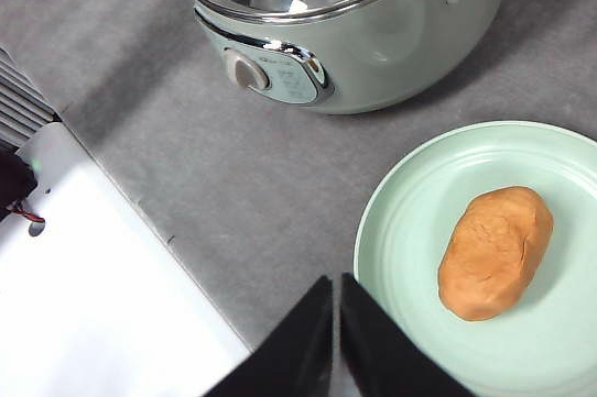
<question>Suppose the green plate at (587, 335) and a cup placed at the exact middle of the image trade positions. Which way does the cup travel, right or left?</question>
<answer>Right.</answer>
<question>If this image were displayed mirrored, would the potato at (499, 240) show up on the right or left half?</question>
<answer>Left.</answer>
